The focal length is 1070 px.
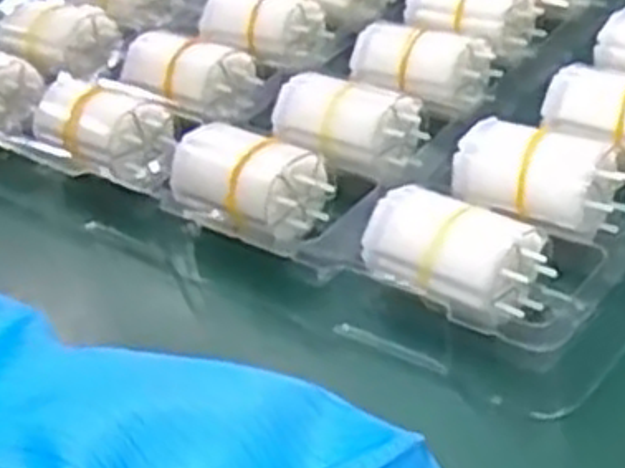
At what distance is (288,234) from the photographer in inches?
16.69

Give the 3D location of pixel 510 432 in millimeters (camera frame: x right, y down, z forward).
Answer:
(65, 66, 350)

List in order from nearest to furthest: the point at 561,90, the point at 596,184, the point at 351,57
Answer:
the point at 596,184, the point at 561,90, the point at 351,57

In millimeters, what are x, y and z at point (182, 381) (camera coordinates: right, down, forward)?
(-34, 39, 288)

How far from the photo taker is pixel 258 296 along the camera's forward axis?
1.352 feet

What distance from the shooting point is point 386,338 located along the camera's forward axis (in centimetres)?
38.5

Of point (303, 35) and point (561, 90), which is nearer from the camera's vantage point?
point (561, 90)

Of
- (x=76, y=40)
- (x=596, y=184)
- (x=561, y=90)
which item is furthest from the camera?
(x=76, y=40)

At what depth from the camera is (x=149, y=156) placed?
1.554ft

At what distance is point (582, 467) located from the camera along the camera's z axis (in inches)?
13.30

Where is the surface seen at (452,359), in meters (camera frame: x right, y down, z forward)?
(0.048, 0.043, 0.361)

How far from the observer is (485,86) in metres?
0.476

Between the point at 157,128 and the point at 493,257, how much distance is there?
0.180 meters

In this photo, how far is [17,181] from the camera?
0.516 m

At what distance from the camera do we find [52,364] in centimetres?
27.6

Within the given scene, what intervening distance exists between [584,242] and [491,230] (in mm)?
53

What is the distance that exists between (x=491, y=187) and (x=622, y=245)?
0.183 ft

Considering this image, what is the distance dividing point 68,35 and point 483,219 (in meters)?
0.271

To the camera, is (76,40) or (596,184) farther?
(76,40)

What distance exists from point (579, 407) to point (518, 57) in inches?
8.53

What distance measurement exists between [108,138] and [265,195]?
9.7cm

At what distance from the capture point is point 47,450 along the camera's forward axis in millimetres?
240
